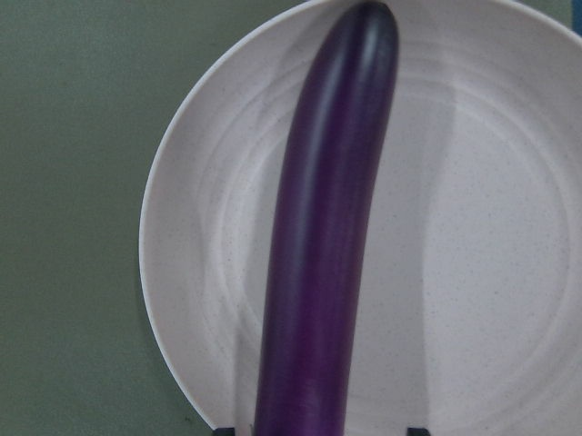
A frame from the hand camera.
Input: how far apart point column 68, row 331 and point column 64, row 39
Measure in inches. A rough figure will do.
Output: They're about 7 inches apart.
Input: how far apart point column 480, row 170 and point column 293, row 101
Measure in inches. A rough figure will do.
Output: They're about 4 inches apart.
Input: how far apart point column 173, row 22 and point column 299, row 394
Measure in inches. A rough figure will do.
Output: They're about 8 inches apart.
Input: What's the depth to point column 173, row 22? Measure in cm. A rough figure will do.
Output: Maybe 22 centimeters.
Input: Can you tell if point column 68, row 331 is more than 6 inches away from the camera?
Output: yes
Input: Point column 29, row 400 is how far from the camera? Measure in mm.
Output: That's 251 millimeters.
